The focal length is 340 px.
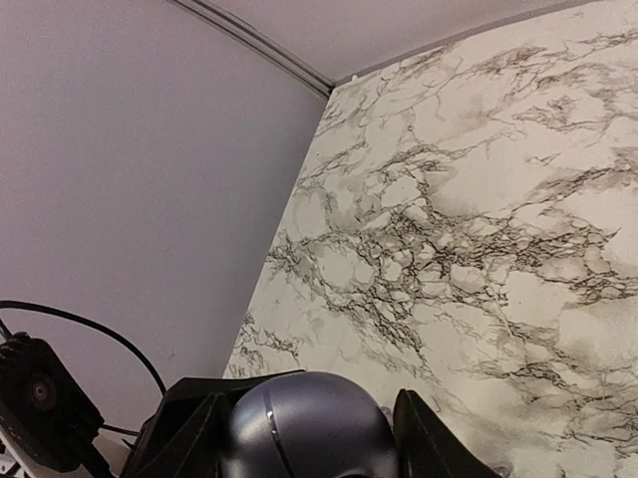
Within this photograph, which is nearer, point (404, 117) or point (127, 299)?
point (404, 117)

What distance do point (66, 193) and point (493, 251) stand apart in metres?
0.599

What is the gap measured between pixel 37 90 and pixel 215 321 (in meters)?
0.533

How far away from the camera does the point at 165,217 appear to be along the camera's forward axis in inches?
22.09

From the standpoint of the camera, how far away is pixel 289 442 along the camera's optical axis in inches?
2.74

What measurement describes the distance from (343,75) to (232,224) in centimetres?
37.5

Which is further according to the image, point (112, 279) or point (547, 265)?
point (112, 279)

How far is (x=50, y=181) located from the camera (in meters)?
0.448

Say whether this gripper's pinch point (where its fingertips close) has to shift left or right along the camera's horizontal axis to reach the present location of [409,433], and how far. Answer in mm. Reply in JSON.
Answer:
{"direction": "right", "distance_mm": 25}

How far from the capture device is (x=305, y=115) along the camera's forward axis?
0.705m

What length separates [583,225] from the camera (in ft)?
0.680

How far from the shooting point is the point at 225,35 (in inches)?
23.62

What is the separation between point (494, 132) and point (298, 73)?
0.486 metres

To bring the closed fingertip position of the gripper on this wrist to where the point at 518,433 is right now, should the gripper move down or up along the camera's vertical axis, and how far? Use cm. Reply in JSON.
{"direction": "down", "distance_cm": 9.1}

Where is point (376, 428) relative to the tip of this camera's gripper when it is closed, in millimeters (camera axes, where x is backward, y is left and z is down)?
(19, -15, -5)

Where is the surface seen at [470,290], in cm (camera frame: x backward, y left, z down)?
(-27.5, -13.8, 4.6)

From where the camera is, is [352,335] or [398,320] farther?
[352,335]

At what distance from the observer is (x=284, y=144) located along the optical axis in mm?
679

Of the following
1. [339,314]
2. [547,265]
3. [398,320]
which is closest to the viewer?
[547,265]

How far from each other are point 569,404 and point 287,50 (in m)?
0.718

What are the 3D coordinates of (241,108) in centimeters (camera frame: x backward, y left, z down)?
(-62.9, 13.4, -25.0)

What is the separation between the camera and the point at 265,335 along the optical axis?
0.507 m

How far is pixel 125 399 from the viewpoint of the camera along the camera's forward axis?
1.667 feet

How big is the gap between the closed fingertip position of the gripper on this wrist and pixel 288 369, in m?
0.360

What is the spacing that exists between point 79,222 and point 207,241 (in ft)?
0.766

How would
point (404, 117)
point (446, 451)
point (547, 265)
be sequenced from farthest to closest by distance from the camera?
point (404, 117)
point (547, 265)
point (446, 451)

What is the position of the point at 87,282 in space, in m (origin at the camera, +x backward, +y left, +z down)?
(-0.487, 0.371, 0.076)
